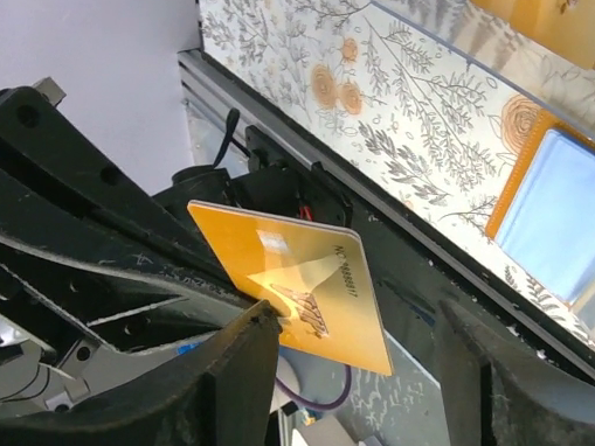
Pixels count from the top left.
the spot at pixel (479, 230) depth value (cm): 35.1
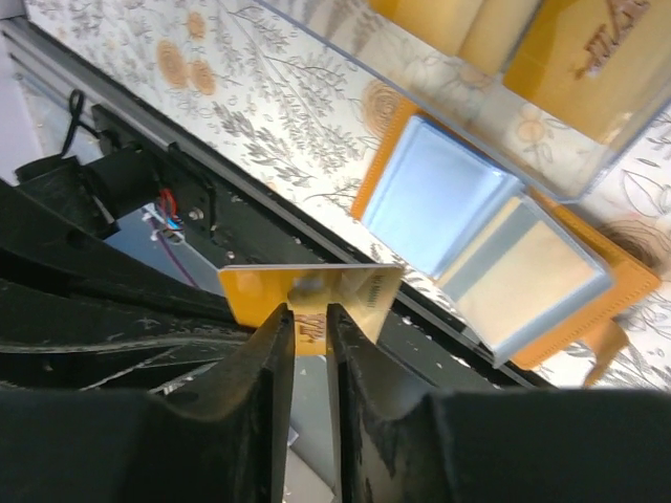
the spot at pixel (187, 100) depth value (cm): 38.9
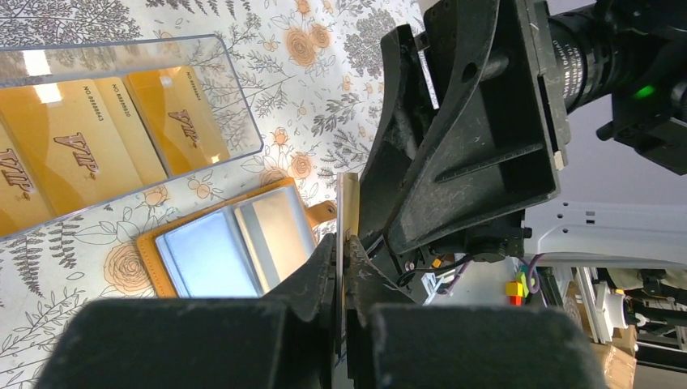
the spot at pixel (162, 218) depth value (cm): 27.9
